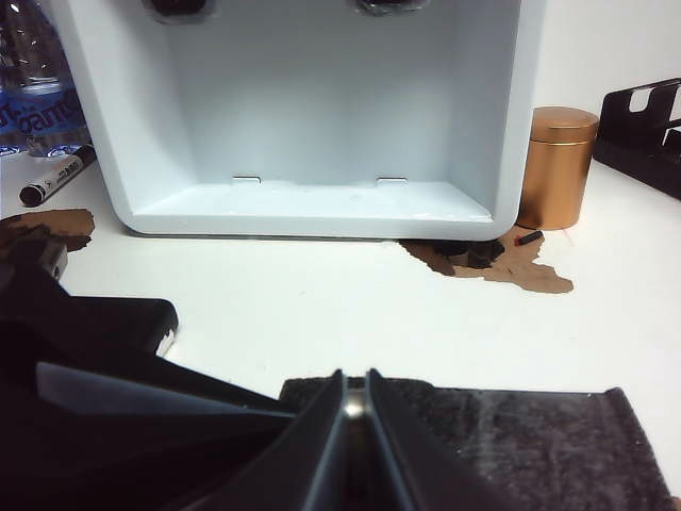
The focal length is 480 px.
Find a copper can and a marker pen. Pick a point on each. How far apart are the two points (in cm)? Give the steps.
Copper can: pixel (555, 164), depth ~ 27.7 cm
Marker pen: pixel (59, 176), depth ~ 41.7 cm
Offset across the image ~ 36.6 cm
Depth offset = 41.7 - 27.7 = 14.0 cm
Distance = sqrt(offset across the image**2 + depth offset**2) = sqrt(36.6**2 + 14.0**2) = 39.2 cm
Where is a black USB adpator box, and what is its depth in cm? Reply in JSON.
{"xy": [112, 317], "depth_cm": 21.7}
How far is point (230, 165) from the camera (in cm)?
32.7
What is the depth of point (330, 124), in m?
0.300
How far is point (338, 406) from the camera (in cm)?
10.0
